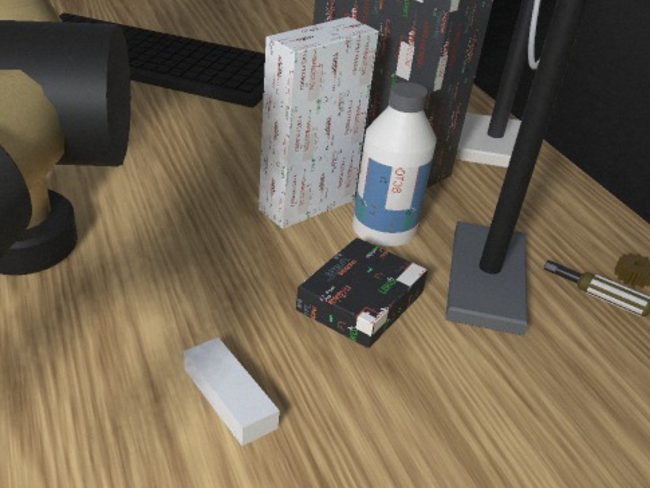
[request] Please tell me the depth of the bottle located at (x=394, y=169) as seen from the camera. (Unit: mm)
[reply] That's 627 millimeters.
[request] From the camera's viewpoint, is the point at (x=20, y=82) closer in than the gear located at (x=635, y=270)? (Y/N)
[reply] Y
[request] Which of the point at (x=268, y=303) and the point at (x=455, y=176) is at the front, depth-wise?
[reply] The point at (x=268, y=303) is nearer the lens.
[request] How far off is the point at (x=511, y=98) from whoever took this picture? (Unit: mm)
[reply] That's 801 millimeters.
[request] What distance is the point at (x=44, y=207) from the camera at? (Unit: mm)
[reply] Looks like 596 millimeters.
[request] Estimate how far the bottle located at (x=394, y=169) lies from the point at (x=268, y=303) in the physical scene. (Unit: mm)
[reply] About 156 millimeters apart.
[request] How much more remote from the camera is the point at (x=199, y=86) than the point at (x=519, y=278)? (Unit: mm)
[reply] About 252 millimeters.
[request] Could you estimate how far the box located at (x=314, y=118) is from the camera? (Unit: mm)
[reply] Close to 632 millimeters.
